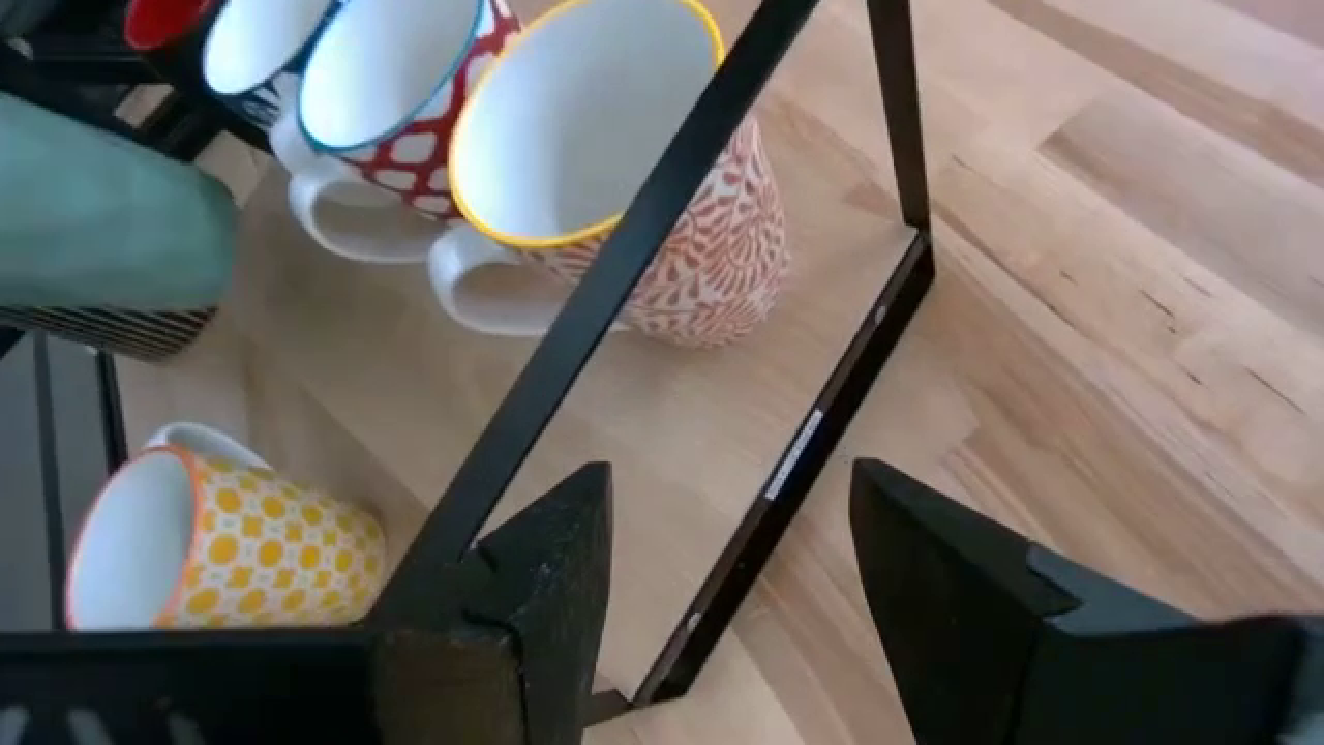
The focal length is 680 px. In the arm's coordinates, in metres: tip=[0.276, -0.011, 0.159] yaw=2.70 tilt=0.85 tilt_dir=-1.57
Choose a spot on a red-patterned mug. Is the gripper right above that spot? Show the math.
Red-patterned mug: pixel (590, 90)
Going straight down, the gripper lands at: (902, 579)
Gap right in the image ≈ -0.048 m
Gap up in the image ≈ 0.122 m
Image right, in the arm's axes = (cos(yaw), sin(yaw)) = (cos(2.70), sin(2.70)) = (-0.904, 0.427)
Image up, in the arm's axes = (-sin(yaw), cos(yaw)) = (-0.427, -0.904)
Move = gap right · image right + gap up · image up = -0.048 · (-0.904, 0.427) + 0.122 · (-0.427, -0.904) = (-0.009, -0.131) m
New position = tip + move = (0.276, -0.011) + (-0.009, -0.131) = (0.267, -0.142) m
Distance to move = √((-0.009)² + (-0.131)²) = 0.131 m
Lined up (within 0.02 m)? 0.131 ≥ 0.02, so no
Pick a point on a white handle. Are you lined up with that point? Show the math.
White handle: pixel (512, 313)
Going straight down, the gripper lands at: (902, 579)
Gap right in the image ≈ -0.094 m
Gap up in the image ≈ 0.075 m
Image right, in the arm's axes = (cos(yaw), sin(yaw)) = (cos(2.70), sin(2.70)) = (-0.904, 0.427)
Image up, in the arm's axes = (-sin(yaw), cos(yaw)) = (-0.427, -0.904)
Move = gap right · image right + gap up · image up = -0.094 · (-0.904, 0.427) + 0.075 · (-0.427, -0.904) = (0.053, -0.108) m
New position = tip + move = (0.276, -0.011) + (0.053, -0.108) = (0.329, -0.119) m
Distance to move = √(0.053² + (-0.108)²) = 0.120 m
Lined up (within 0.02 m)? 0.120 ≥ 0.02, so no
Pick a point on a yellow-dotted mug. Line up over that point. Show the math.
Yellow-dotted mug: pixel (218, 547)
Going straight down, the gripper lands at: (902, 579)
Gap right in the image ≈ -0.248 m
Gap up in the image ≈ 0.012 m
Image right, in the arm's axes = (cos(yaw), sin(yaw)) = (cos(2.70), sin(2.70)) = (-0.904, 0.427)
Image up, in the arm's axes = (-sin(yaw), cos(yaw)) = (-0.427, -0.904)
Move = gap right · image right + gap up · image up = -0.248 · (-0.904, 0.427) + 0.012 · (-0.427, -0.904) = (0.219, -0.117) m
New position = tip + move = (0.276, -0.011) + (0.219, -0.117) = (0.495, -0.128) m
Distance to move = √(0.219² + (-0.117)²) = 0.248 m
Lined up already (within 0.02 m)? 0.248 ≥ 0.02, so no
